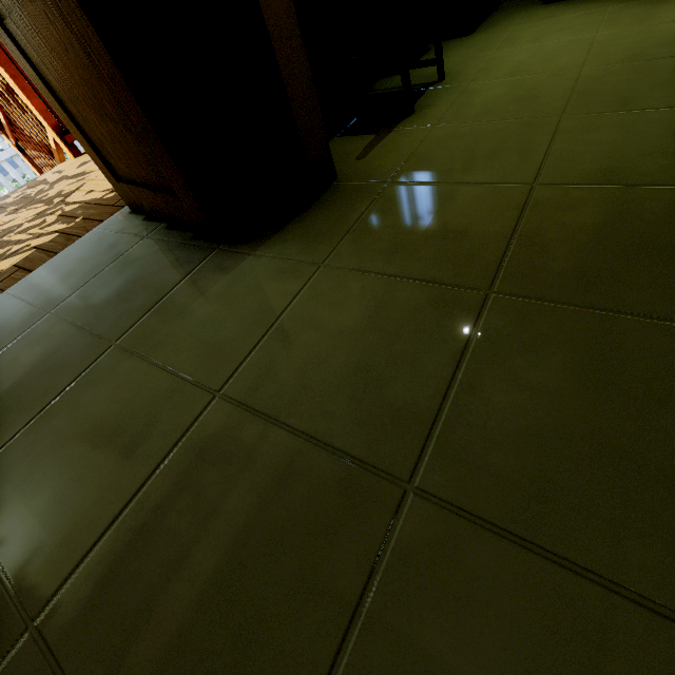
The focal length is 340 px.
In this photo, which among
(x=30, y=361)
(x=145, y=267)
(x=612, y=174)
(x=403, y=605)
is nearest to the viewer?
(x=403, y=605)

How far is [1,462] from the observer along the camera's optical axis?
87cm

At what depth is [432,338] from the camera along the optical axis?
773mm

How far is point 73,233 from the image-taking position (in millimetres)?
1842

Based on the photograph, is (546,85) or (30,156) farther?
(30,156)

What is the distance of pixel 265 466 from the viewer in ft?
2.21

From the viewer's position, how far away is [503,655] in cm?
43

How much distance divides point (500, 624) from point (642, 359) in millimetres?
516

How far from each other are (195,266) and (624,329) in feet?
4.19

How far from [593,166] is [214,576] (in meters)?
1.44

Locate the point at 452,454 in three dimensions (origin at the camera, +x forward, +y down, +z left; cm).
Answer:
(60, 21, -20)

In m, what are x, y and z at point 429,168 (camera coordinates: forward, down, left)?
(1.29, -0.65, -0.35)

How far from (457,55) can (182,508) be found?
9.23 feet

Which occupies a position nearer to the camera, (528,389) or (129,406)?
(528,389)

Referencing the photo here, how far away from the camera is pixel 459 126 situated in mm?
1468

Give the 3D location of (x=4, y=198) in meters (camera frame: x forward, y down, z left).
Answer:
(2.82, -1.16, 2.78)

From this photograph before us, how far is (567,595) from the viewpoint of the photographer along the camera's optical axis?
447 mm

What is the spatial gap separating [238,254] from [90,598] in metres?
1.00

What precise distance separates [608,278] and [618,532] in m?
0.53

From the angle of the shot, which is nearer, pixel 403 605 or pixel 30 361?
pixel 403 605

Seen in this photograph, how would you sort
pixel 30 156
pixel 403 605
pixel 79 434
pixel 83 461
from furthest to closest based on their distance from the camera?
pixel 30 156
pixel 79 434
pixel 83 461
pixel 403 605

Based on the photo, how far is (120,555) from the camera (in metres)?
0.63

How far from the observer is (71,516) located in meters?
0.71
